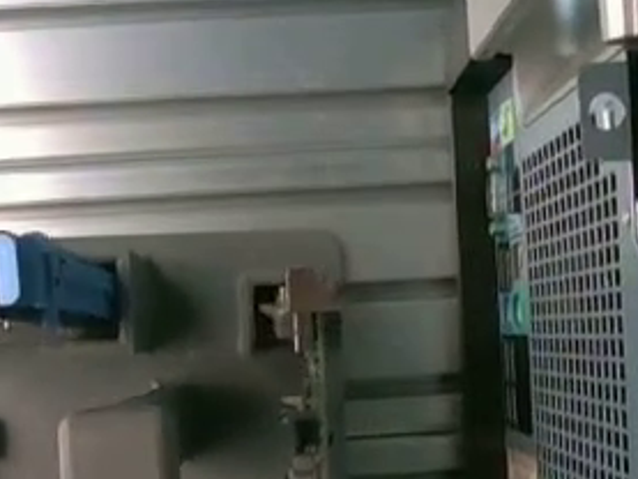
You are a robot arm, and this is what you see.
Find the depth of point <457, 153>. I need it in meters. Number only. Answer: 0.366
Find the depth of point <90, 344>. I need it in meters. Number only. Answer: 0.360
Find the depth of point <305, 247>. I need it in meters. Number only. Answer: 0.373
Find the depth of point <401, 454>. I need it in meters. Number only. Answer: 0.370
Find the depth of point <390, 383>. I need it in meters. Number only. Answer: 0.373
